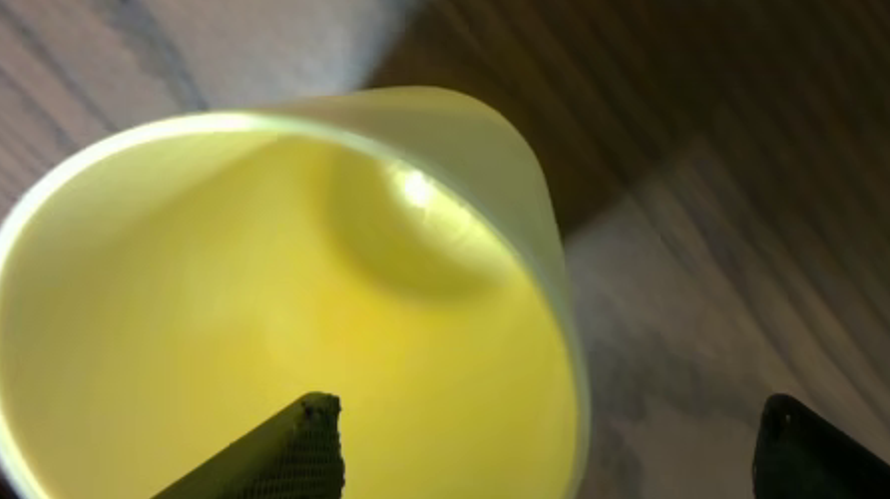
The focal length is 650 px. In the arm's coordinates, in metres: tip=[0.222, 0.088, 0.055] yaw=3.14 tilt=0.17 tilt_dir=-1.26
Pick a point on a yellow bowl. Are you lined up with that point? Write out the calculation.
Yellow bowl: at (260, 256)
Going straight down, the gripper lands at: (547, 261)
Gap right in the picture: about -0.060 m
Gap up in the picture: about 0.009 m
Picture right, in the arm's axes = (cos(yaw), sin(yaw)) = (cos(3.14), sin(3.14)) = (-1.000, 0.002)
Picture up, in the arm's axes = (-sin(yaw), cos(yaw)) = (-0.002, -1.000)
Move = gap right * picture right + gap up * picture up = -0.060 * (-1.000, 0.002) + 0.009 * (-0.002, -1.000) = (0.060, -0.009) m
Target = tip + move = (0.222, 0.088) + (0.060, -0.009) = (0.282, 0.079) m
Distance to move = sqrt(0.060^2 + (-0.009)^2) = 0.061 m
Lined up (within 0.02 m)? 0.061 >= 0.02, so no
